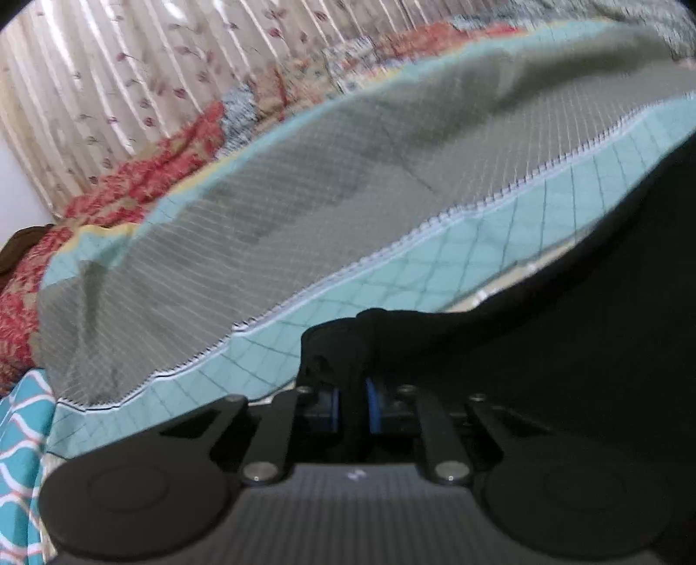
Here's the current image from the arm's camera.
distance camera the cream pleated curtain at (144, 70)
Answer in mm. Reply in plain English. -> The z-distance from the camera to the cream pleated curtain at (144, 70) is 675 millimeters.
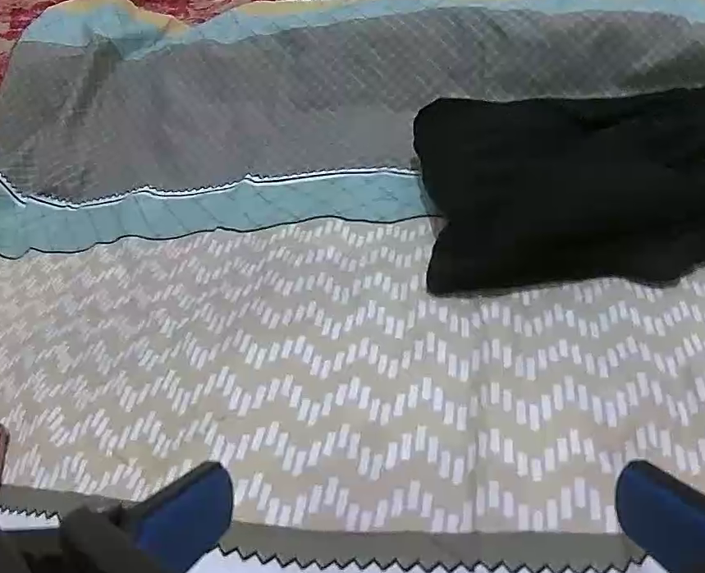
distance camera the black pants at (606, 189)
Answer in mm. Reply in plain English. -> The z-distance from the camera to the black pants at (606, 189) is 368 millimeters.
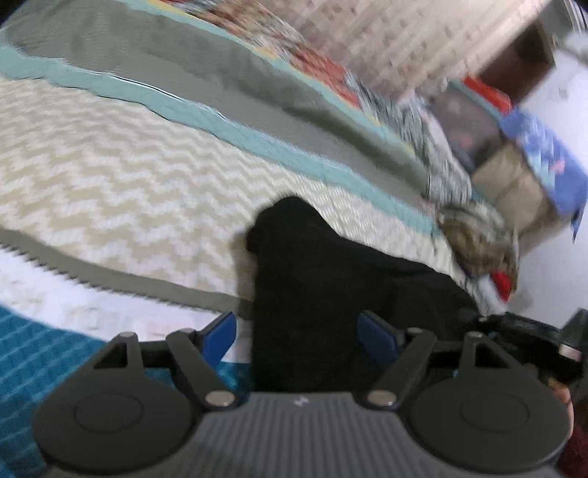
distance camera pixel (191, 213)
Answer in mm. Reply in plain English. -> The z-distance from the camera to pixel (191, 213) is 256 millimeters.
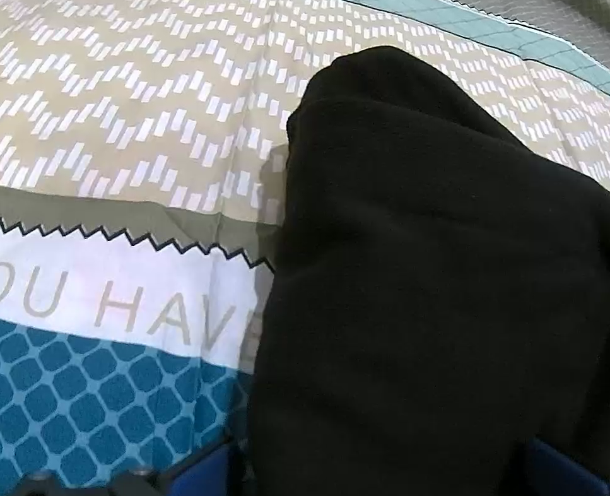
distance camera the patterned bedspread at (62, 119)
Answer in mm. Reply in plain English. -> The z-distance from the camera to the patterned bedspread at (62, 119) is 197 millimeters.
